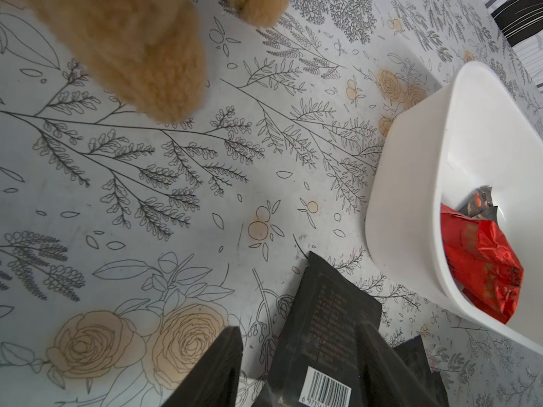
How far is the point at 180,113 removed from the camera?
0.119 m

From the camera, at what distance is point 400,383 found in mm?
59

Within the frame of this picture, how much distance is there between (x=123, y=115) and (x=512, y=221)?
389 millimetres

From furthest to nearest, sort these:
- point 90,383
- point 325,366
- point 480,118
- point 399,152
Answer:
point 480,118 > point 399,152 > point 325,366 > point 90,383

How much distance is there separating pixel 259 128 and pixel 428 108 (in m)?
0.117

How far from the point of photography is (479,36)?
0.941ft

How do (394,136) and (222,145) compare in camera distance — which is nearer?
(222,145)

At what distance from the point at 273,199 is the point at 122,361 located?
0.344 ft

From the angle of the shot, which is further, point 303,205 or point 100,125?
point 303,205

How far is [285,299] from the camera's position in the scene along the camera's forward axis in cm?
14.5

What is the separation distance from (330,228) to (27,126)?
163 mm

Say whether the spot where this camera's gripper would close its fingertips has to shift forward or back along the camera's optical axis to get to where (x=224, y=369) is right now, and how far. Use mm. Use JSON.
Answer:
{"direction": "back", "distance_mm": 19}

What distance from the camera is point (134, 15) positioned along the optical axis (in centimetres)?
7.1

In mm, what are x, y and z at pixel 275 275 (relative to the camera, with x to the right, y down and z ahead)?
(3, 43, 144)

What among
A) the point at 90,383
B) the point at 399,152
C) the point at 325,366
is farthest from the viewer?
the point at 399,152

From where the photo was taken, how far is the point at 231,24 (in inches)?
5.86

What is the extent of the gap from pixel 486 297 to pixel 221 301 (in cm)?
20.5

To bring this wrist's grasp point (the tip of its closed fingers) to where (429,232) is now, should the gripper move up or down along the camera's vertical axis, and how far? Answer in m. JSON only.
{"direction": "up", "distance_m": 0.037}

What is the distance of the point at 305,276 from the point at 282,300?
20 mm

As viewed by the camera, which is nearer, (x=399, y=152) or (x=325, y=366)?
(x=325, y=366)

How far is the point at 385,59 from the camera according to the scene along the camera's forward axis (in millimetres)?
204

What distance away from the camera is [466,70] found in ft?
0.453

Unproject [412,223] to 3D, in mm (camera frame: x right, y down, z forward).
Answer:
(81, 10, 123)

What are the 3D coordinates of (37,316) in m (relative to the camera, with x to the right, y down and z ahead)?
(-0.095, 0.043, 0.103)

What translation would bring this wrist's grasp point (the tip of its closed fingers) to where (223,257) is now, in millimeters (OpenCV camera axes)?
(-37, -22, 39)

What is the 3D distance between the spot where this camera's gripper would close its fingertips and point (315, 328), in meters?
0.050

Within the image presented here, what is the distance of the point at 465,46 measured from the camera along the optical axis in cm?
26.9
